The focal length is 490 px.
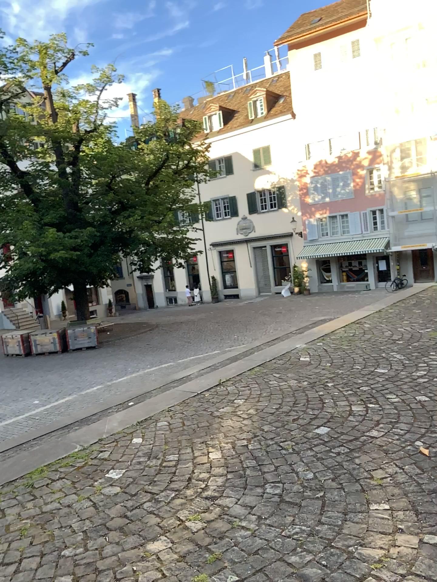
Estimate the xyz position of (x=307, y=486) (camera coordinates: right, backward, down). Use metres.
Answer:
(0.48, -2.62, 1.09)

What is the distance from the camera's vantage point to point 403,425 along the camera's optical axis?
328cm

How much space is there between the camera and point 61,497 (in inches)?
109

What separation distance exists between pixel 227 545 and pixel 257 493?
44 centimetres

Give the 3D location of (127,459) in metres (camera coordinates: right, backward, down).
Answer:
(-0.59, -3.19, 1.15)

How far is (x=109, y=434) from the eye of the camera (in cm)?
366

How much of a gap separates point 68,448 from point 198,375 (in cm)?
177

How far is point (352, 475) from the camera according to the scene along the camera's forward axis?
8.82 feet

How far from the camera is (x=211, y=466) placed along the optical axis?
117 inches

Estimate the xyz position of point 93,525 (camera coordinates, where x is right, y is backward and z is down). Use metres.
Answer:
(-0.62, -2.45, 1.21)

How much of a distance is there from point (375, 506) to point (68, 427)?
2.32 m

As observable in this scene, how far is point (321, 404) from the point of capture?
152 inches

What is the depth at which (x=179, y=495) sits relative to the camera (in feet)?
8.71

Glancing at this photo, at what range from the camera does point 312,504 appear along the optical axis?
2.44 meters

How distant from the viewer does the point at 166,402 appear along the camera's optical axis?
14.0ft
